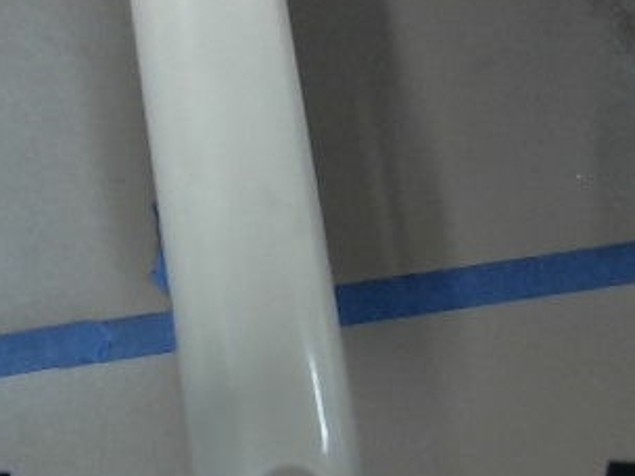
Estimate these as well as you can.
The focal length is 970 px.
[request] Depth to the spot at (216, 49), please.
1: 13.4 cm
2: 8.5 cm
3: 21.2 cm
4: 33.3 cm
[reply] 1: 13.4 cm
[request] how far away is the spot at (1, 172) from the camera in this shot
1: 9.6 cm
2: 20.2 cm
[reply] 2: 20.2 cm
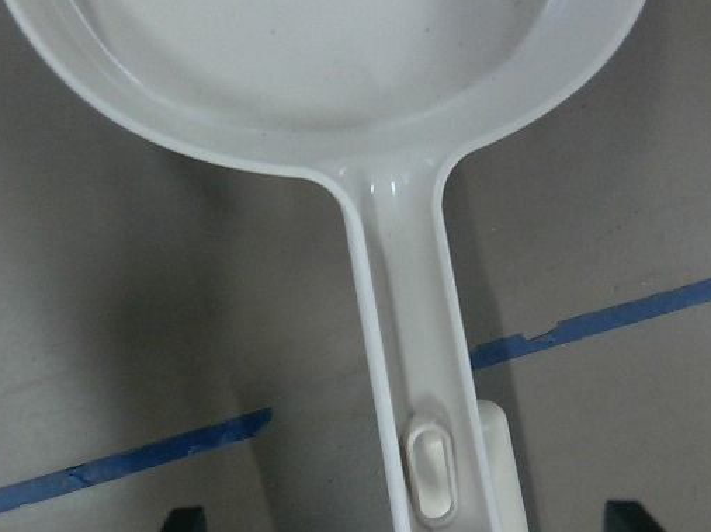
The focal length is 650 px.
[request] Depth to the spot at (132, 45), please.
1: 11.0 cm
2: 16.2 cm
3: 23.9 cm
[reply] 3: 23.9 cm
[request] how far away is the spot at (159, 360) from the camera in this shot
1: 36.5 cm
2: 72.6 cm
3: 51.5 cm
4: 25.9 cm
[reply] 4: 25.9 cm
